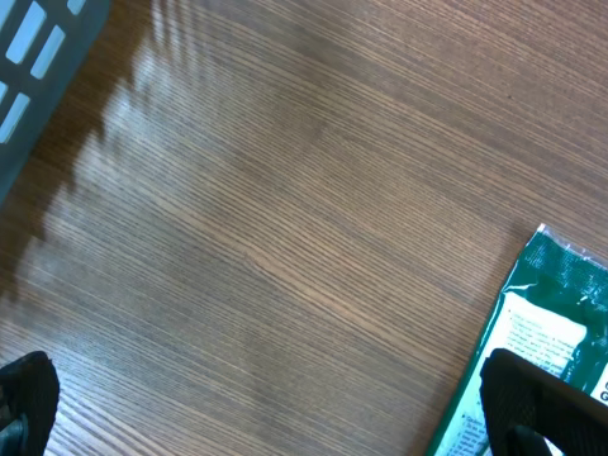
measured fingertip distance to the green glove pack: 24.5cm
